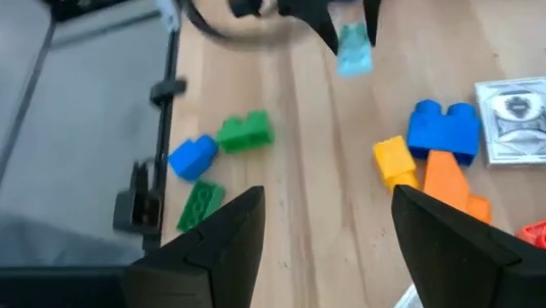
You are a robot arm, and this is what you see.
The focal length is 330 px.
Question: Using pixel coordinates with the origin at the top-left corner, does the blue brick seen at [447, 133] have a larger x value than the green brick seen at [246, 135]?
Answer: Yes.

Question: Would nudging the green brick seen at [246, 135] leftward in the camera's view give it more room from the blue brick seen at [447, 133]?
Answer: Yes.

